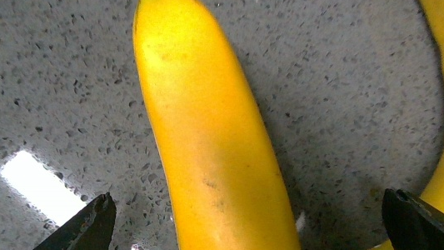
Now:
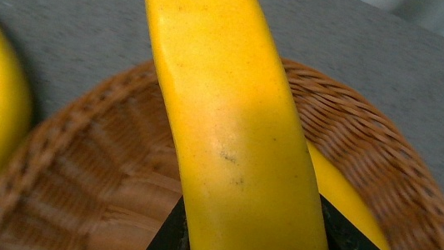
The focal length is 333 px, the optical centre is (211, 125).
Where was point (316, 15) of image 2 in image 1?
out of view
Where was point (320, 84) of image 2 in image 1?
out of view
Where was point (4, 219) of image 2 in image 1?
out of view
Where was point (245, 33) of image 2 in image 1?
moved
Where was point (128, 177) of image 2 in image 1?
out of view
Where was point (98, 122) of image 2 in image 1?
out of view
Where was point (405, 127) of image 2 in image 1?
out of view
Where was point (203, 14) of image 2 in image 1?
moved
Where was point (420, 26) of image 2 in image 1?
out of view
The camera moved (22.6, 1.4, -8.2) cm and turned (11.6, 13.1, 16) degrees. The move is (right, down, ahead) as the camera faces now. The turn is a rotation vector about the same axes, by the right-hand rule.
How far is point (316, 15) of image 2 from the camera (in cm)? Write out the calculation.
In image 1: out of view, so can't triangulate
Estimated depth ≈ 35.0 cm
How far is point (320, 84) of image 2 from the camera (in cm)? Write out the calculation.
In image 1: out of view, so can't triangulate
Estimated depth ≈ 23.0 cm
